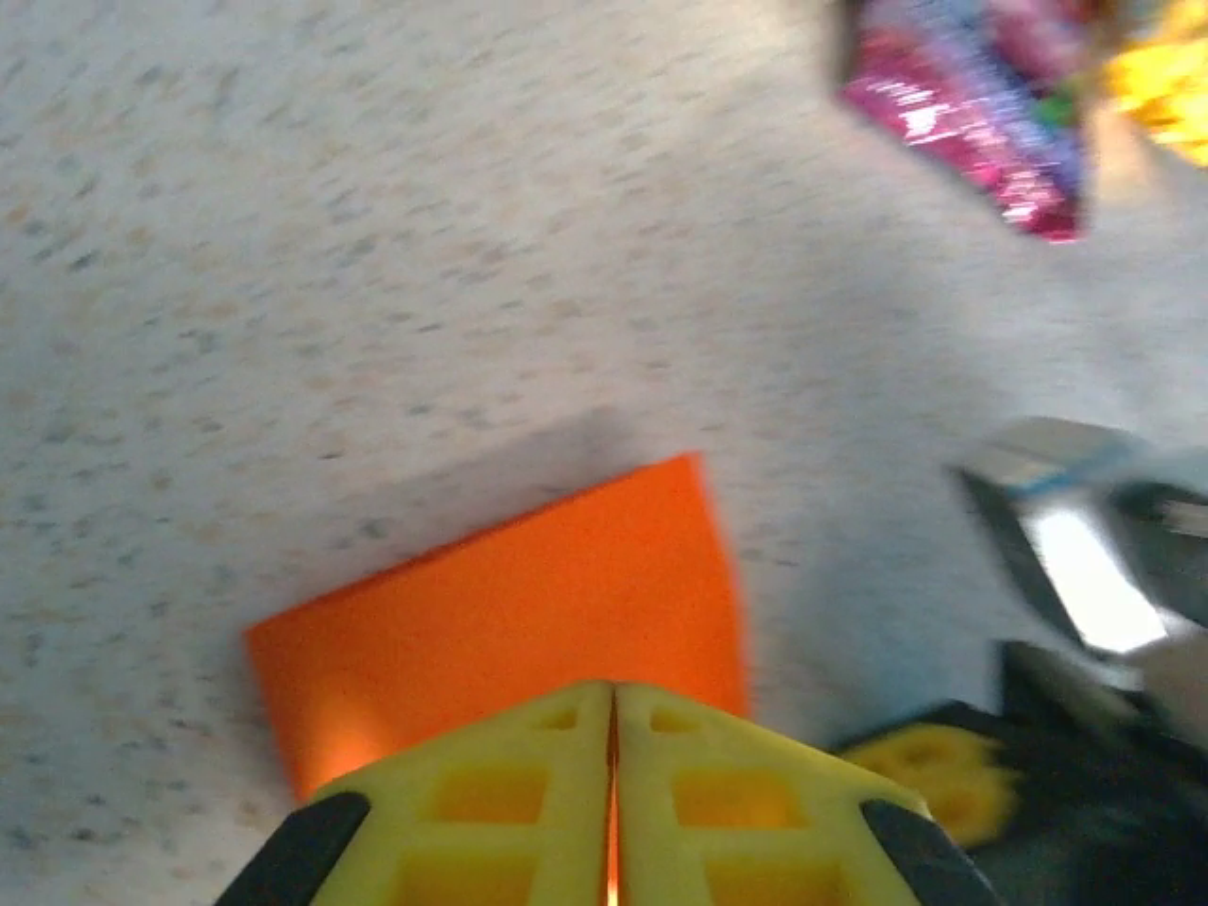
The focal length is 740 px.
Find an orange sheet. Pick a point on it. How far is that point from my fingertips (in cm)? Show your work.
Where the fingertips would meet: at (613, 721), depth ≈ 9.3 cm
Orange sheet: at (606, 584), depth ≈ 15.7 cm
Forward = object depth − fingertip depth = 15.7 − 9.3 = 6.4 cm
Right of the fingertips ≈ -0.1 cm
Down from the fingertips ≈ -0.6 cm
Straight-line distance = √(forward² + right² + down²) = √(6.4² + (-0.1)² + (-0.6)²) = 6.4 cm
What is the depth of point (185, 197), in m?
0.13
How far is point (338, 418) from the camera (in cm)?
14.2
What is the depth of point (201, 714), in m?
0.12
